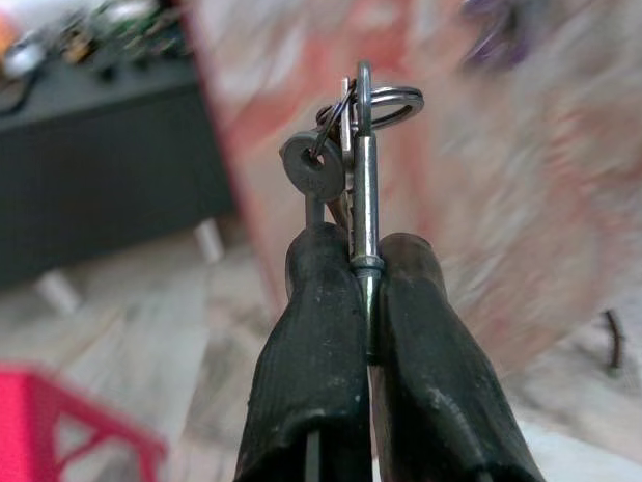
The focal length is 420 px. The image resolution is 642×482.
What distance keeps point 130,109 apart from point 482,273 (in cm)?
70.8

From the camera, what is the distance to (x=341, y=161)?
0.326 ft

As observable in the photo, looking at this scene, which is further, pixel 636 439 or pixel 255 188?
pixel 636 439

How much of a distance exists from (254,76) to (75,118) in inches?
29.44

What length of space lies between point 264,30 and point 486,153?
21.9 centimetres

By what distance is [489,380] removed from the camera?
0.199 ft

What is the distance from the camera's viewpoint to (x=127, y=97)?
0.825 metres

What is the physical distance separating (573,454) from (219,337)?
79.9cm

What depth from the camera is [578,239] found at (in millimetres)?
535

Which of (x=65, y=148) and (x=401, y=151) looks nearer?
(x=401, y=151)

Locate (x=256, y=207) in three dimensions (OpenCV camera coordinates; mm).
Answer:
(-41, -21, 266)

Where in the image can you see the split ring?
[388,96]

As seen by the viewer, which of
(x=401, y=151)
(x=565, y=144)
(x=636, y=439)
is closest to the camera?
(x=401, y=151)

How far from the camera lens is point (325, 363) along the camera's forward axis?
5.9 centimetres

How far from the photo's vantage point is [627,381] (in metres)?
0.861

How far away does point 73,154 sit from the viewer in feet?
2.671

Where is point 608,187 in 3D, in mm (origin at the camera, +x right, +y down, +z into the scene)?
(350, -65, 499)

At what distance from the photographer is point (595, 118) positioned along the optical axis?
15.92 inches
